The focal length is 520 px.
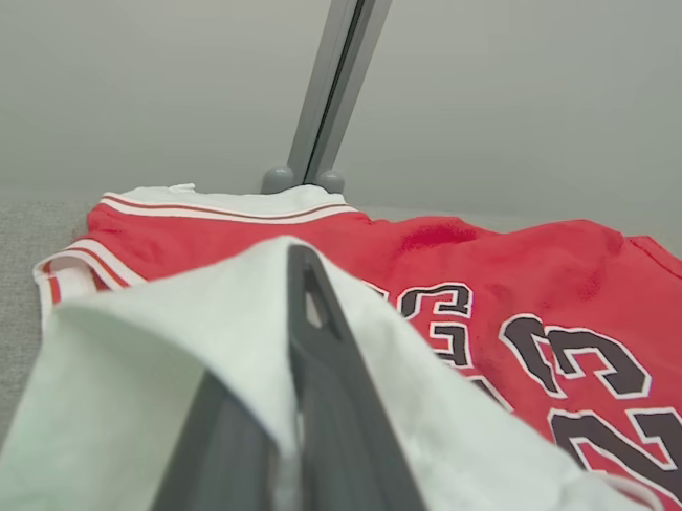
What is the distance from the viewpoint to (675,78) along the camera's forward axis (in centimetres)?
72.4

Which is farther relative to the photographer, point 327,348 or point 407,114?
point 407,114

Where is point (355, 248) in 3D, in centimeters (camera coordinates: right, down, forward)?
(0.8, -0.3, 29.1)

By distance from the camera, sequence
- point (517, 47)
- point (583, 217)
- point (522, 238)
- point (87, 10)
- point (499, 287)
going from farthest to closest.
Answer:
point (583, 217) > point (517, 47) > point (87, 10) > point (522, 238) > point (499, 287)

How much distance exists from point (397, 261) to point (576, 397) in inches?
4.34

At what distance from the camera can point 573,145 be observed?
75.3 cm

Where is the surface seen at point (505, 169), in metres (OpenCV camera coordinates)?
(0.232, -0.122, 0.746)

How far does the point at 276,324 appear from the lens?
3.33 inches

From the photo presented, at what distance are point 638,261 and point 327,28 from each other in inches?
14.74

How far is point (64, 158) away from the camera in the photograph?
1.769 ft

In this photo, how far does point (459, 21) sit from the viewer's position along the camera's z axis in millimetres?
586

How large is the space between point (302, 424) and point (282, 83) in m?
0.543

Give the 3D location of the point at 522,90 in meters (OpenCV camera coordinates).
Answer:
(0.232, -0.212, 0.670)

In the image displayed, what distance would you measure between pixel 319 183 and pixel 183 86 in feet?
0.700

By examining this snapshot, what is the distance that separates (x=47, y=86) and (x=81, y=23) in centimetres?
7.5

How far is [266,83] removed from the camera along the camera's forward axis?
0.561 metres

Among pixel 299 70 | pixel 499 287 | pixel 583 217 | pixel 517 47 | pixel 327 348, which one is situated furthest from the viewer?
pixel 583 217

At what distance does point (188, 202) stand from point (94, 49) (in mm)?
293

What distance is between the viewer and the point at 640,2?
0.635 meters

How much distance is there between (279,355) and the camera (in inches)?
3.10

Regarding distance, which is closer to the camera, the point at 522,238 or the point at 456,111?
the point at 522,238

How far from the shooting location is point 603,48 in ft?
2.176
